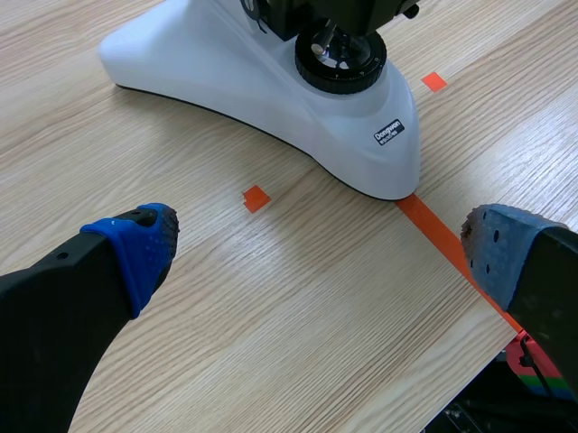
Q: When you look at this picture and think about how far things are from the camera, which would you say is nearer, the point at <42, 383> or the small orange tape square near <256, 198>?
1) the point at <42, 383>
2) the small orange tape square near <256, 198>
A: 1)
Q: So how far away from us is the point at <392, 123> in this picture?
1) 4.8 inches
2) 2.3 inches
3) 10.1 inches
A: 3)
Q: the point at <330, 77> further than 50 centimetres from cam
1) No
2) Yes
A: 1)
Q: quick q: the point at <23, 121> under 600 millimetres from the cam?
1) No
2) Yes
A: 2)
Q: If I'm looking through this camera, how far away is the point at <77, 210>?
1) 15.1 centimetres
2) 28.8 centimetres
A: 2)
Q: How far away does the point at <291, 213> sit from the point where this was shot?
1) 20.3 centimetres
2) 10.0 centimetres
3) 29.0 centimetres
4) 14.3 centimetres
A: 3)
